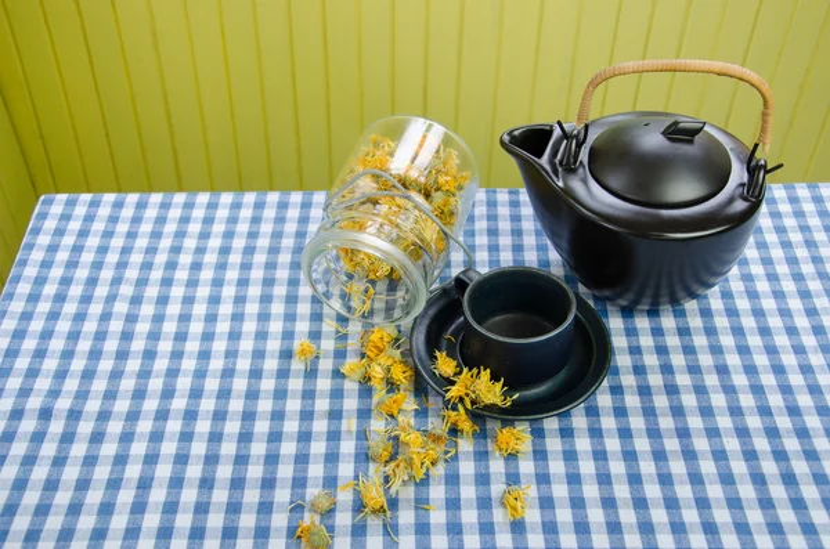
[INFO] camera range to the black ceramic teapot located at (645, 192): 0.884 m
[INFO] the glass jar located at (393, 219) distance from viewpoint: 0.928 m
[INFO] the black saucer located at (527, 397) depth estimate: 0.917 m
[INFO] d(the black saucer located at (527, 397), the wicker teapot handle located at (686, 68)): 0.263 m
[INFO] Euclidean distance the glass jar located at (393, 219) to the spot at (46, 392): 0.278 m
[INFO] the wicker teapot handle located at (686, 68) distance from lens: 0.941 m
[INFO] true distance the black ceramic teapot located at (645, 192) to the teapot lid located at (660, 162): 0.024 m
